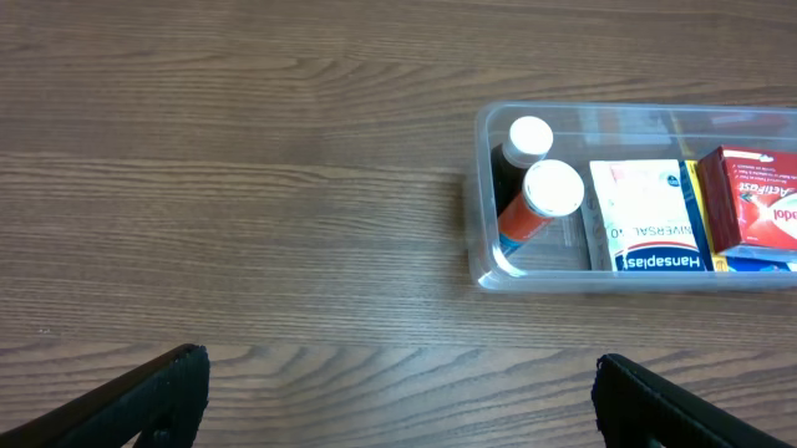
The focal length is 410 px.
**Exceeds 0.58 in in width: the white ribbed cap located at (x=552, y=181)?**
yes

